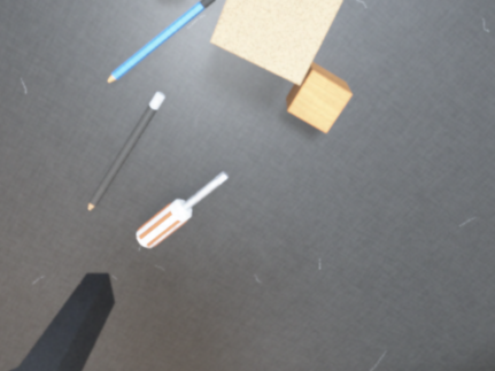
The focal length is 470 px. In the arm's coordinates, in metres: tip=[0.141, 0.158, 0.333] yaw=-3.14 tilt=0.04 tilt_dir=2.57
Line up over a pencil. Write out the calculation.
Pencil: pixel (162, 37)
Spot straight below the gripper: (288, 61)
Offset right in the picture ≈ -0.100 m
Offset up in the picture ≈ -0.001 m
Picture right, in the arm's axes = (cos(yaw), sin(yaw)) = (cos(-3.14), sin(-3.14)) = (-1.000, -0.002)
Picture up, in the arm's axes = (-sin(yaw), cos(yaw)) = (0.002, -1.000)
Move = offset right × picture right + offset up × picture up = -0.100 × (-1.000, -0.002) + (-0.001) × (0.002, -1.000) = (0.100, 0.001) m
New position = tip + move = (0.141, 0.158) + (0.100, 0.001) = (0.241, 0.159) m
Length of the move = √(0.100² + 0.001²) = 0.100 m
Lined up before the move (within 0.02 m)? 0.100 ≥ 0.02, so no
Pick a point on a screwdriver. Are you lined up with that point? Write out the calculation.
Screwdriver: pixel (173, 215)
Spot straight below the gripper: (288, 61)
Offset right in the picture ≈ -0.106 m
Offset up in the picture ≈ -0.163 m
Picture right, in the arm's axes = (cos(yaw), sin(yaw)) = (cos(-3.14), sin(-3.14)) = (-1.000, -0.002)
Picture up, in the arm's axes = (-sin(yaw), cos(yaw)) = (0.002, -1.000)
Move = offset right × picture right + offset up × picture up = -0.106 × (-1.000, -0.002) + (-0.163) × (0.002, -1.000) = (0.106, 0.163) m
New position = tip + move = (0.141, 0.158) + (0.106, 0.163) = (0.247, 0.321) m
Length of the move = √(0.106² + 0.163²) = 0.194 m
Lined up (within 0.02 m)? 0.194 ≥ 0.02, so no
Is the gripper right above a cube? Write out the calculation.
Cube: pixel (318, 98)
Spot straight below the gripper: (288, 61)
Offset right in the picture ≈ 0.028 m
Offset up in the picture ≈ -0.042 m
Picture right, in the arm's axes = (cos(yaw), sin(yaw)) = (cos(-3.14), sin(-3.14)) = (-1.000, -0.002)
Picture up, in the arm's axes = (-sin(yaw), cos(yaw)) = (0.002, -1.000)
Move = offset right × picture right + offset up × picture up = 0.028 × (-1.000, -0.002) + (-0.042) × (0.002, -1.000) = (-0.028, 0.042) m
New position = tip + move = (0.141, 0.158) + (-0.028, 0.042) = (0.113, 0.200) m
Length of the move = √((-0.028)² + 0.042²) = 0.050 m
Lined up (within 0.02 m)? 0.050 ≥ 0.02, so no
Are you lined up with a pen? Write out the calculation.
Pen: pixel (126, 148)
Spot straight below the gripper: (288, 61)
Offset right in the picture ≈ -0.144 m
Offset up in the picture ≈ -0.099 m
Picture right, in the arm's axes = (cos(yaw), sin(yaw)) = (cos(-3.14), sin(-3.14)) = (-1.000, -0.002)
Picture up, in the arm's axes = (-sin(yaw), cos(yaw)) = (0.002, -1.000)
Move = offset right × picture right + offset up × picture up = -0.144 × (-1.000, -0.002) + (-0.099) × (0.002, -1.000) = (0.144, 0.099) m
New position = tip + move = (0.141, 0.158) + (0.144, 0.099) = (0.285, 0.257) m
Length of the move = √(0.144² + 0.099²) = 0.175 m
Lined up (within 0.02 m)? 0.175 ≥ 0.02, so no
